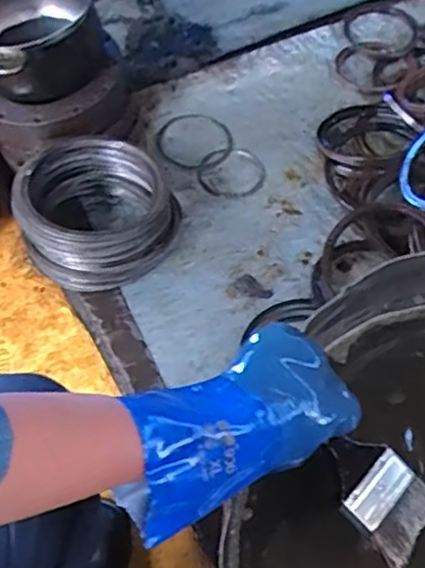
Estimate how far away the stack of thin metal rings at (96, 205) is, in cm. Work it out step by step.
Edge pixels: (12, 212), (181, 212)
Physical size: about 28.6 cm
Size in the image = 181 - 12 = 169 px
Focal length: about 650 px
Depth = focal length * physical size / size in the image = 650 * 28.6 / 169 = 110.0 cm
